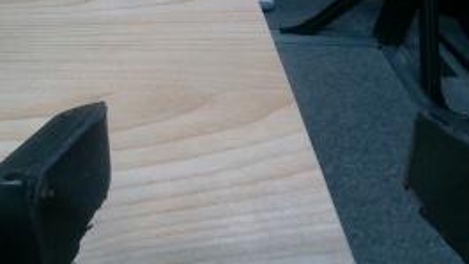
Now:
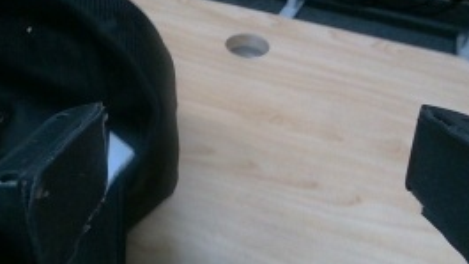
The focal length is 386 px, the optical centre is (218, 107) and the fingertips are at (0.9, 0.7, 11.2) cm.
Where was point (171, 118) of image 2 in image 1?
out of view
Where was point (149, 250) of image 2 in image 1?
out of view
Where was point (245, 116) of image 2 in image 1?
out of view
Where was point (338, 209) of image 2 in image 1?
[70, 9]
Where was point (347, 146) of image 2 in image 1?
out of view
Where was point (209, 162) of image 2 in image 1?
out of view
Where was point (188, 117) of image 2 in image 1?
out of view
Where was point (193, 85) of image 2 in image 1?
out of view
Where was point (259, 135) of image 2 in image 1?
out of view
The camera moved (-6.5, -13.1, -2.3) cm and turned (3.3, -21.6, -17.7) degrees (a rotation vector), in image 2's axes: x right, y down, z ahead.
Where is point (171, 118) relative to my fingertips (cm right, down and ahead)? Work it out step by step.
Match in image 1: out of view, so can't triangulate
Depth by eye ~ 23.5 cm
Right of the camera = (x - centre x) * depth / focal length = (171 - 218) * 23.5 / 386 = -2.9 cm
Down from the camera = (y - centre y) * depth / focal length = (118 - 107) * 23.5 / 386 = 0.7 cm
From the fingertips = (right, down, depth) - fingertips = (-2.9, 0.7, 23.5) - (0.9, 0.7, 11.2) = (-3.8, 0.0, 12.3) cm
Is that point where the fingertips would close? no
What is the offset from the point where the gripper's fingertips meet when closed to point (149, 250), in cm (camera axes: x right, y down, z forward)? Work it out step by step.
Match in image 1: out of view, so can't triangulate
Depth by eye ~ 24.7 cm
Right of the camera = (x - centre x) * depth / focal length = (149 - 218) * 24.7 / 386 = -4.4 cm
Down from the camera = (y - centre y) * depth / focal length = (250 - 107) * 24.7 / 386 = 9.2 cm
From the fingertips = (right, down, depth) - fingertips = (-4.4, 9.2, 24.7) - (0.9, 0.7, 11.2) = (-5.3, 8.5, 13.5) cm
Is that point where the fingertips would close? no
